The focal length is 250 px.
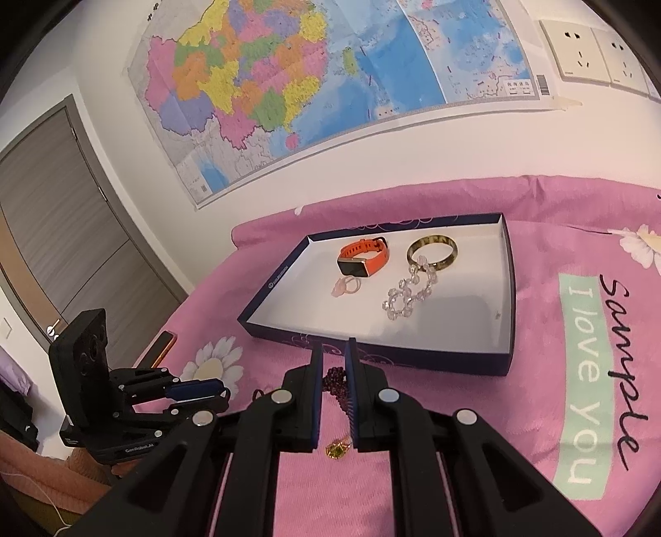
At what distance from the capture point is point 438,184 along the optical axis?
332mm

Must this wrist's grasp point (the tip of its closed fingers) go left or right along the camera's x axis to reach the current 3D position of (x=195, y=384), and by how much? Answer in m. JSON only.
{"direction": "left", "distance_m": 0.131}

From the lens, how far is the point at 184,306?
1.643ft

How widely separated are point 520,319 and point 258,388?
10.35 inches

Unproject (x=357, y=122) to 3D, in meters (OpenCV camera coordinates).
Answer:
(0.039, -0.253, 0.333)

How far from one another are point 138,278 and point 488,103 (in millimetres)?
1616

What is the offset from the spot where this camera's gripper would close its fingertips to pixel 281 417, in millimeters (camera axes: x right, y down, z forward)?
(-17, 4, -60)

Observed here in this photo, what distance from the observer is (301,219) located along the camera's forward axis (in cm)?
50.7

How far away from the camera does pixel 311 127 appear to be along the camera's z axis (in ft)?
1.223

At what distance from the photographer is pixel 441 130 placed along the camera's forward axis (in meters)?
0.280

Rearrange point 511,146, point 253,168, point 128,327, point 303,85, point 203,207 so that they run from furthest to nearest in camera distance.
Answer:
point 128,327, point 203,207, point 253,168, point 303,85, point 511,146

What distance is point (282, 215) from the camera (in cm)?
54.0

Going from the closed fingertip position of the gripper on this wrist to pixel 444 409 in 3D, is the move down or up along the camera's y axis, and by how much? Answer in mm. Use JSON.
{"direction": "down", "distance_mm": 52}

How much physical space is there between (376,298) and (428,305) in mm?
61

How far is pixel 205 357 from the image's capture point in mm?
328

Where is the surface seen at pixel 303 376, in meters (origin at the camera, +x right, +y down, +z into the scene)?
(-0.011, 0.034, 0.091)

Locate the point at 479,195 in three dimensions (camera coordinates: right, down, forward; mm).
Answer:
(207, -127, 295)

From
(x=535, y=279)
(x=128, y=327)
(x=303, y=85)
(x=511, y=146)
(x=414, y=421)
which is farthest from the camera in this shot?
(x=128, y=327)

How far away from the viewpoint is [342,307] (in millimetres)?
287

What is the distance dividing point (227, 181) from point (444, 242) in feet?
1.789

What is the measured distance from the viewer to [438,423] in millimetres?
67

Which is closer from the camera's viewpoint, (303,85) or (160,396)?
(160,396)

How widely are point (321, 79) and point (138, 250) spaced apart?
4.549 ft

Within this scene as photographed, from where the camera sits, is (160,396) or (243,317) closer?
(160,396)

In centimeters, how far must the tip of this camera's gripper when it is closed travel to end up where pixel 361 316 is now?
13.7

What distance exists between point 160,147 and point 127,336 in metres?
1.060

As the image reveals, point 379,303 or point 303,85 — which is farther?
point 303,85
